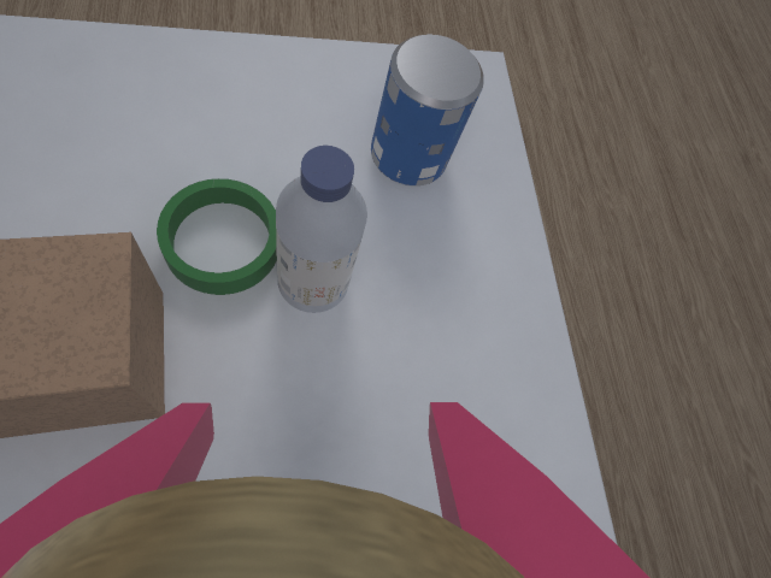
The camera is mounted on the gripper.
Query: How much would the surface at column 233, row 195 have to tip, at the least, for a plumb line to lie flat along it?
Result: 1°
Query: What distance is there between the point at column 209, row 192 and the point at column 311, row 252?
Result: 15.1 centimeters
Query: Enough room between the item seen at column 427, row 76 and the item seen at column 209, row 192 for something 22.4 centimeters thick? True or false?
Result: false
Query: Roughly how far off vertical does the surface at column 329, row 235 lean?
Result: 28°
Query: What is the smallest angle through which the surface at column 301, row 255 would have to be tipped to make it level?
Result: 90°
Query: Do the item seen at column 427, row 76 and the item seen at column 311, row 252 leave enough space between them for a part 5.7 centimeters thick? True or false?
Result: true
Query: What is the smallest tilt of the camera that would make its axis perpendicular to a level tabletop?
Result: 25°
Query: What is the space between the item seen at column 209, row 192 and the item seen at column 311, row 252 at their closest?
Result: 0.5 centimeters
